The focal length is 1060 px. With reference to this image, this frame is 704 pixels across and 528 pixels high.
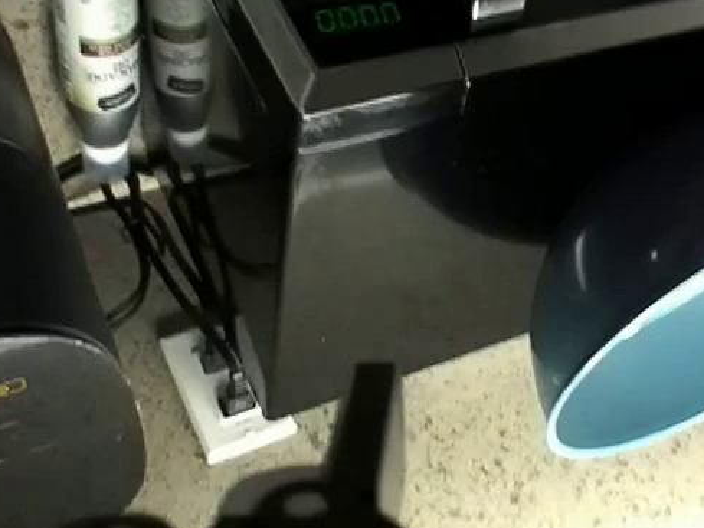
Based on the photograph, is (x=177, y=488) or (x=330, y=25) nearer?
(x=330, y=25)

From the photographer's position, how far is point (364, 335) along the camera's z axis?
2.204ft

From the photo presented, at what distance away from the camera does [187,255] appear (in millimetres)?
839

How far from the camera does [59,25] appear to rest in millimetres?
723

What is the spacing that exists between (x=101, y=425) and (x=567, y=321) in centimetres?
26.2

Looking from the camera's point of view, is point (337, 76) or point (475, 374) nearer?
point (337, 76)

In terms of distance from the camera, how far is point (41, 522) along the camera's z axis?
0.650m

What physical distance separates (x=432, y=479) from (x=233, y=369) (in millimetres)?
171

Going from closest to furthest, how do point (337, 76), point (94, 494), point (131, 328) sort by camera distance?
1. point (337, 76)
2. point (94, 494)
3. point (131, 328)

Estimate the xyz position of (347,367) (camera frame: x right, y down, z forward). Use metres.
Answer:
(-0.002, 0.068, 0.693)

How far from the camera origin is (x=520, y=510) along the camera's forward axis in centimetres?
80.0

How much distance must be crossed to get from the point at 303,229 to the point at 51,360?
0.139m

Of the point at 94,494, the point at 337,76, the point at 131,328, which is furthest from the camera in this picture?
the point at 131,328

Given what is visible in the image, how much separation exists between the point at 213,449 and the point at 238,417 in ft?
0.092

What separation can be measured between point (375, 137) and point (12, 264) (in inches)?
7.47

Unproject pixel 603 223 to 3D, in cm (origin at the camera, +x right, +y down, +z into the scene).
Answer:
(14.0, -2.3, 57.6)

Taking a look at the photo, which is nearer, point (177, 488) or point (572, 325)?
point (572, 325)

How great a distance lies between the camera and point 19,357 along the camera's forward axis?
1.718 feet

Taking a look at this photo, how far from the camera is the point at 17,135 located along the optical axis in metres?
0.636

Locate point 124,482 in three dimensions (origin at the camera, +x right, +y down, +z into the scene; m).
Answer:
(-0.135, 0.132, 0.656)

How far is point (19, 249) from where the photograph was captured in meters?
0.560

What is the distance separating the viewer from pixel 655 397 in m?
0.678

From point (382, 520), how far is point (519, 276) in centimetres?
58.6
